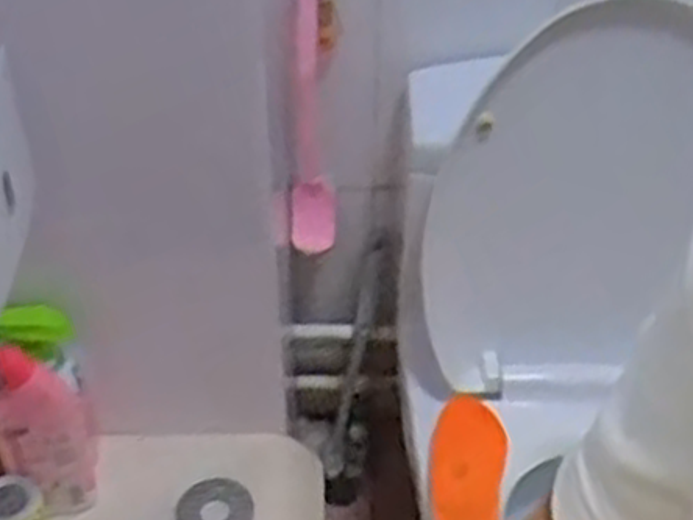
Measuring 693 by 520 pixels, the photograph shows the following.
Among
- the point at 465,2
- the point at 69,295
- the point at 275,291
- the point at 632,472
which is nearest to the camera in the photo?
the point at 632,472

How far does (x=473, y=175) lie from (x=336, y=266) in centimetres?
32.4

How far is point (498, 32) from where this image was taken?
1262 mm

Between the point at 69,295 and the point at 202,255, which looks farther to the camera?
the point at 202,255

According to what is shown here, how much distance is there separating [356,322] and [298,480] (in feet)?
1.040

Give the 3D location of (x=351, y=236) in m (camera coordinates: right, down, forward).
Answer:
(0.007, -0.029, 1.459)

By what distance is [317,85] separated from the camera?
1309 mm

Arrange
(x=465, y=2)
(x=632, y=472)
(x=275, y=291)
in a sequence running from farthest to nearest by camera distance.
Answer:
(x=275, y=291)
(x=465, y=2)
(x=632, y=472)

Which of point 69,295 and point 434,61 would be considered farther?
point 434,61

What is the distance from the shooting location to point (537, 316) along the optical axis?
1.308 meters

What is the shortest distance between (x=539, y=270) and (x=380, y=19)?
1.070 ft

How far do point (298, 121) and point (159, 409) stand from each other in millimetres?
373

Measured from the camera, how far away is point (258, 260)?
141.6 centimetres

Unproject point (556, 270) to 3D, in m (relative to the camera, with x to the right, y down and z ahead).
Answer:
(0.231, 0.012, 1.303)

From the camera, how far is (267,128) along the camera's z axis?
130.9 cm

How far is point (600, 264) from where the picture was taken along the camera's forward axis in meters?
1.317

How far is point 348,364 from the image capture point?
1.623 meters

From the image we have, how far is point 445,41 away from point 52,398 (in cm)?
56.7

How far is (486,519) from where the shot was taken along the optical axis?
118.9 centimetres

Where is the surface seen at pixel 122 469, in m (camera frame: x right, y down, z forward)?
(-0.240, 0.224, 1.252)

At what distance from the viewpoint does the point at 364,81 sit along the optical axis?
1.331 meters

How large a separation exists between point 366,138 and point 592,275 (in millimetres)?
304
